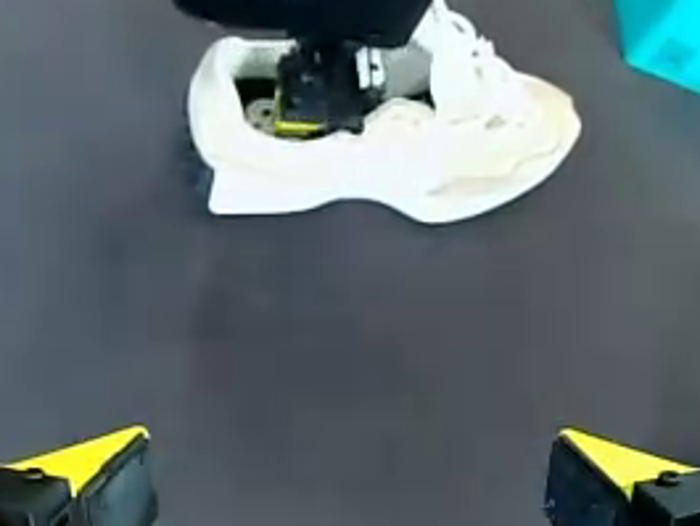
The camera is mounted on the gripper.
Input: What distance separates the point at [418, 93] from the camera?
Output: 0.354 m
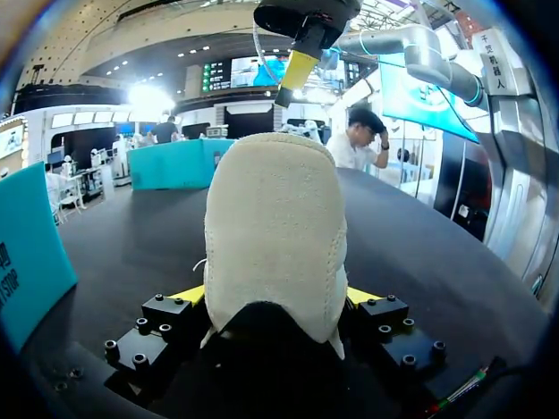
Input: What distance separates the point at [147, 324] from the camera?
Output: 0.054 m
